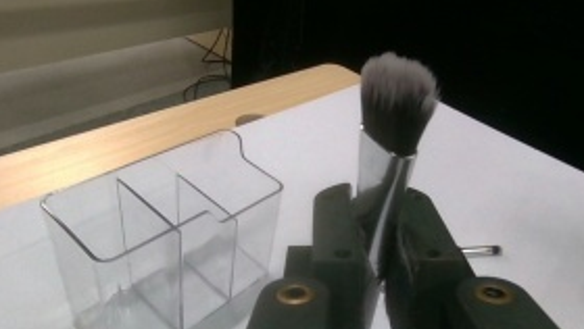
> Quick check: width of the organizer at (x=161, y=228)?
a. 13 cm
b. 8 cm
a. 13 cm
> Which one is farther, camera-wise: the organizer at (x=161, y=228) or the makeup brush at (x=401, y=94)?
a. the organizer
b. the makeup brush
a. the organizer
